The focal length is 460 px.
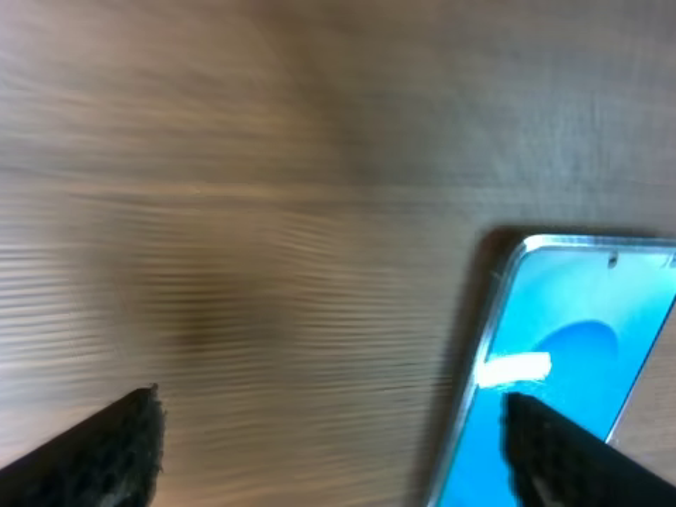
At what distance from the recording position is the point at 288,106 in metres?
0.094

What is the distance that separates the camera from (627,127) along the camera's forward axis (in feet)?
0.406

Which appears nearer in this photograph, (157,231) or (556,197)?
(157,231)

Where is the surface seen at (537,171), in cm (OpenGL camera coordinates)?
(5.3, 2.2, -12.0)

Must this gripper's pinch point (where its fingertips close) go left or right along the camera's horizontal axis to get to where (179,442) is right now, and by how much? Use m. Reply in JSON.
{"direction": "left", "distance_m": 0.041}

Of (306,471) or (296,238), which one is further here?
(306,471)

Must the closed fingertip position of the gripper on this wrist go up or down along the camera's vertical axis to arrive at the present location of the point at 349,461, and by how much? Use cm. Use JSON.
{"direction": "down", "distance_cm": 3.1}

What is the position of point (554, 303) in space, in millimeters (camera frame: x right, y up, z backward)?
(62, -14, -130)

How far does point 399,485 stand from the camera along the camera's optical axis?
0.156 m

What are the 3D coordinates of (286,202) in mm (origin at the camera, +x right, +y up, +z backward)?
(-12, 11, -103)

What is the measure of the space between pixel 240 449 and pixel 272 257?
59 mm

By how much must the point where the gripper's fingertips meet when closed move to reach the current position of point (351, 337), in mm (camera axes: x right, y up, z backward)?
(4, 11, -28)

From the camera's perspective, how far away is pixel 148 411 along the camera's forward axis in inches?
3.52

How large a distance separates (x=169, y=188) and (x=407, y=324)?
0.072m

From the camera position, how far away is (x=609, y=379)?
6.03 inches

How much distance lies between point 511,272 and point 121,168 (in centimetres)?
9.7

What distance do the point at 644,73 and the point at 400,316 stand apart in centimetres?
9.1

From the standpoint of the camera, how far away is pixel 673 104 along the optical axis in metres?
0.126

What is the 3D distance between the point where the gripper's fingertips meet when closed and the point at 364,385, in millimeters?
38

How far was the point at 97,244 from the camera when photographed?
0.094 m

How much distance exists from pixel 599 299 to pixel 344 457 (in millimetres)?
91

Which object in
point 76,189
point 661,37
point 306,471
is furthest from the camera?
point 306,471

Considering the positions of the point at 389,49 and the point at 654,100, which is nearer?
the point at 389,49

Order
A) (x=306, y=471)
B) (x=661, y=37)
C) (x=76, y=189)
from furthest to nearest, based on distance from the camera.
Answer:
(x=306, y=471) > (x=661, y=37) > (x=76, y=189)

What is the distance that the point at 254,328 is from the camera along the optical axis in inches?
4.44

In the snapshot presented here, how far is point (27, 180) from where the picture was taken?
85mm

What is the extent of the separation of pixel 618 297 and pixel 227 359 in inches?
4.57
